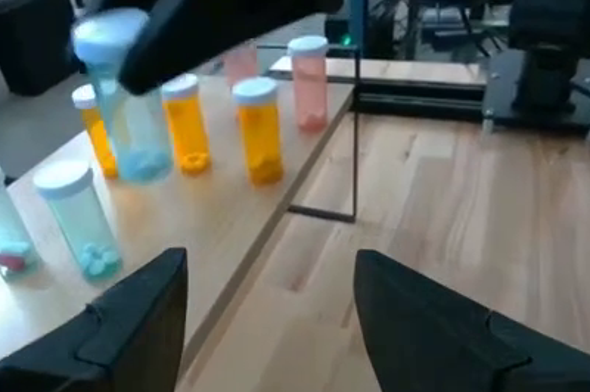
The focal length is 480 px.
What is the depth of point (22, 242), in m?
0.258
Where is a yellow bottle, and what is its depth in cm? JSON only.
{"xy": [254, 90], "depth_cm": 27.0}
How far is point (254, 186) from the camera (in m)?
0.298
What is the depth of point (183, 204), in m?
0.294
